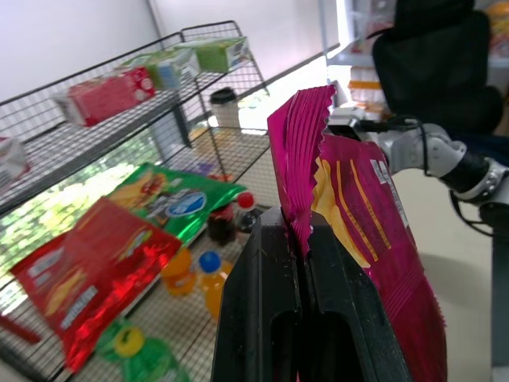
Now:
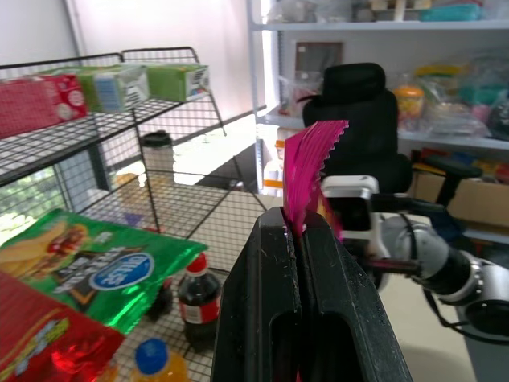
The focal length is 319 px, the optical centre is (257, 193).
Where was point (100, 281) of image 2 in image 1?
[172, 211]
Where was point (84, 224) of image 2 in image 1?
[163, 173]
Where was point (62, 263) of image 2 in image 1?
[150, 199]
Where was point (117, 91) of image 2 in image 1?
[174, 74]
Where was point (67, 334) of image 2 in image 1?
[151, 238]
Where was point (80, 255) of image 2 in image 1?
[161, 194]
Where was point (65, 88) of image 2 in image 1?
[139, 78]
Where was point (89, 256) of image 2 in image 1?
[167, 195]
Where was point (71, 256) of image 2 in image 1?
[156, 195]
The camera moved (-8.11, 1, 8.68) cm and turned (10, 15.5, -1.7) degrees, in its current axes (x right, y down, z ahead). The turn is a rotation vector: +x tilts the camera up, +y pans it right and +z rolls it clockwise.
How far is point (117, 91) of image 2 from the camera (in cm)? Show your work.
Match in image 1: (174, 74)
Lens distortion: small
With the camera's turn undone = (174, 74) rotated by (-10, -15.5, 1.7) degrees = (83, 121)
Parallax in x = 83 − 117 = -34 px
Pixels from centre = 83 − 257 = -174 px
Depth = (focal length × move right − pixels from centre × move ahead) / parallax = (319 × (-8.11) − (-174) × 8.68) / (-34) = (-2587.09 − (-1510.32)) / (-34) = -1076.77 / (-34) = 31.7 cm
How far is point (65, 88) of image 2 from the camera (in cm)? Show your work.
Match in image 1: (139, 78)
Lens distortion: small
With the camera's turn undone = (139, 78) rotated by (-10, -15.5, 1.7) degrees = (40, 121)
Parallax in y = 121 − 88 = 33 px
Pixels from centre = 121 − 193 = -72 px
Depth = (focal length × move down − pixels from centre × move ahead) / parallax = (319 × 1 − (-72) × 8.68) / 33 = (319 − (-624.96)) / 33 = 943.96 / 33 = 28.6 cm
